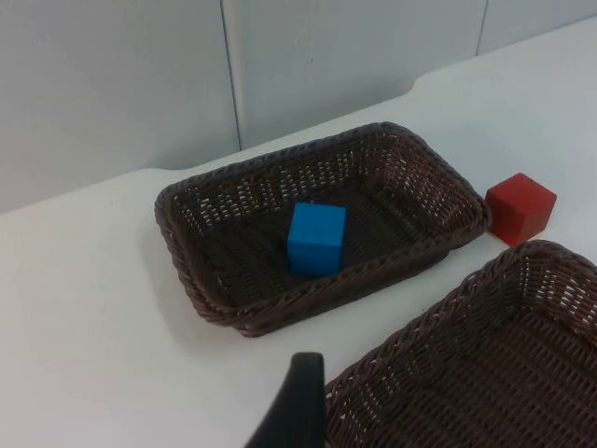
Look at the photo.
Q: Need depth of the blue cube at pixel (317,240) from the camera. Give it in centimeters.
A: 52.0 centimeters.
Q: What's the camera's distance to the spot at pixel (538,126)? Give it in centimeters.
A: 75.1 centimeters.
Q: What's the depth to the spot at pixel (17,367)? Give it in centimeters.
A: 51.0 centimeters.
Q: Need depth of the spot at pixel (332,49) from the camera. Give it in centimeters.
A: 73.6 centimeters.
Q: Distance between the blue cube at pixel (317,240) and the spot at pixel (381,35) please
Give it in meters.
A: 0.375 meters.
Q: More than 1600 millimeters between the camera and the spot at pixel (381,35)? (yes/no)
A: No.
